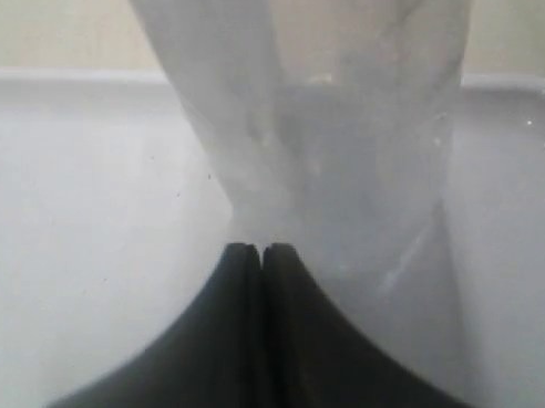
Query: How far do you reckon the spot at pixel (108,334) is from the spot at pixel (479,229)? Report lengths in millimetres. Just the number.
Result: 122
Query: Is distance camera to the spot at pixel (479,229) smaller than 80 millimetres? Write 1 for yes and 0 for no.
Result: 0
Query: the depth at the spot at pixel (61,200)? Report lengths in millimetres. Just the number.
Result: 200
